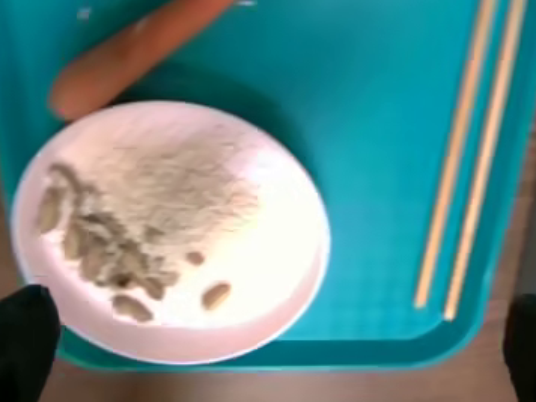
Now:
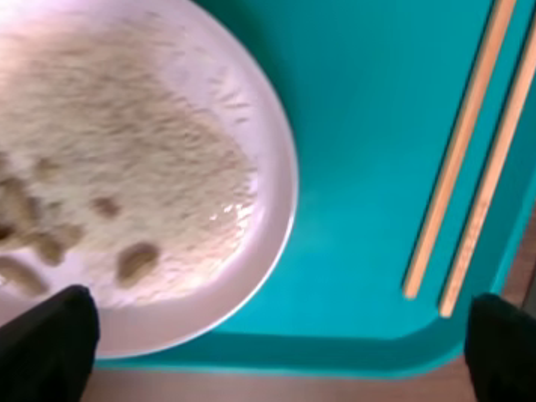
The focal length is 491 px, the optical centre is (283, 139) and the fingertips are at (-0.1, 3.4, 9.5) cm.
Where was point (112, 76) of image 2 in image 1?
[194, 168]
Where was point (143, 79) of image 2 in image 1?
[215, 168]
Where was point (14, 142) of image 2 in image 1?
[130, 217]
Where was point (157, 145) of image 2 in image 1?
[228, 212]
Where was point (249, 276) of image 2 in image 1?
[298, 300]
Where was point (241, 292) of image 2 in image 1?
[293, 312]
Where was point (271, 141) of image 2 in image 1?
[307, 205]
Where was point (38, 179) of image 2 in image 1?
[147, 241]
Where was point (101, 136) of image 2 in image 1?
[191, 210]
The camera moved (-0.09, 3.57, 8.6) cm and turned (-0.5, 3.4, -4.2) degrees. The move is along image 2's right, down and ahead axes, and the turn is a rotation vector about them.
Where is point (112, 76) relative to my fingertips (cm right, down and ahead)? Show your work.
Match in image 1: (194, 168)
Lens distortion: small
Without the rotation = (194, 168) rotated by (0.5, -3.4, 4.2) degrees = (162, 156)
Shift in y = 156 - 76 = 80 px
Pixels from centre = 156 - 139 = 17 px
Depth = (focal length * move down - pixels from centre * move ahead) / shift = (491 * 3.57 - 17 * 8.6) / 80 = (1752.87 - 146.2) / 80 = 1606.67 / 80 = 20.1 cm
Right of the camera = (x - centre x) * depth / focal length = (112 - 283) * 20.1 / 491 = -7.0 cm
Down from the camera = (y - centre y) * depth / focal length = (76 - 139) * 20.1 / 491 = -2.6 cm
From the fingertips = (right, down, depth) - fingertips = (-7.0, -2.6, 20.1) - (-0.1, 3.4, 9.5) = (-6.9, -6.0, 10.6) cm
Between the fingers? no
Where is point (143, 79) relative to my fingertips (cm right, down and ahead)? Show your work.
Match in image 1: (215, 168)
Lens distortion: small
Without the rotation = (215, 168) rotated by (0.5, -3.4, 4.2) degrees = (183, 158)
Shift in y = 158 - 79 = 79 px
Pixels from centre = 158 - 139 = 19 px
Depth = (focal length * move down - pixels from centre * move ahead) / shift = (491 * 3.57 - 19 * 8.6) / 79 = (1752.87 - 163.4) / 79 = 1589.47 / 79 = 20.1 cm
Right of the camera = (x - centre x) * depth / focal length = (143 - 283) * 20.1 / 491 = -5.7 cm
Down from the camera = (y - centre y) * depth / focal length = (79 - 139) * 20.1 / 491 = -2.5 cm
From the fingertips = (right, down, depth) - fingertips = (-5.7, -2.5, 20.1) - (-0.1, 3.4, 9.5) = (-5.6, -5.9, 10.6) cm
Between the fingers? no
